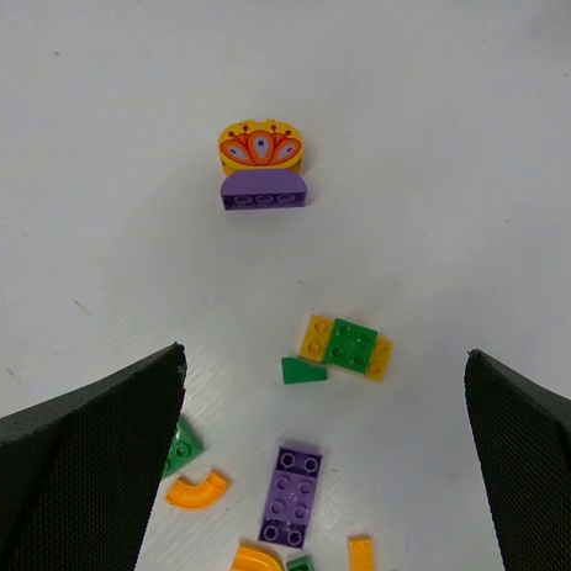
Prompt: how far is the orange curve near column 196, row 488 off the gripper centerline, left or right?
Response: Left 0.095 m

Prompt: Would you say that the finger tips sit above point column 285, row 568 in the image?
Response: Yes

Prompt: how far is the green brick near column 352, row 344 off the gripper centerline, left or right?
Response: Right 0.011 m

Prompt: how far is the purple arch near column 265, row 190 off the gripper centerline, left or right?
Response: Left 0.053 m

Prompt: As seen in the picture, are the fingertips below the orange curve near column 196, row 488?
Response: No

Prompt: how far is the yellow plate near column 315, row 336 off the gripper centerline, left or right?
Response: Left 0.016 m

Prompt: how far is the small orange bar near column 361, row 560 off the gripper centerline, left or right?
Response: Right 0.020 m

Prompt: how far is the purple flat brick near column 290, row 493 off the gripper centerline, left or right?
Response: Left 0.030 m

